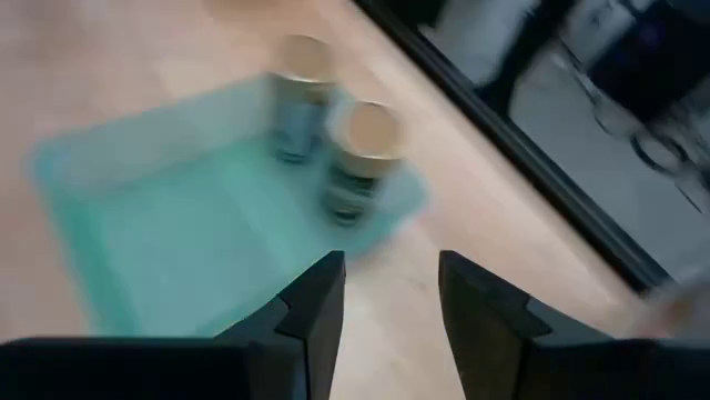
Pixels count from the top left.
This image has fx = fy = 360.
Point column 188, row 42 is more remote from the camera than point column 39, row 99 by 79 mm.
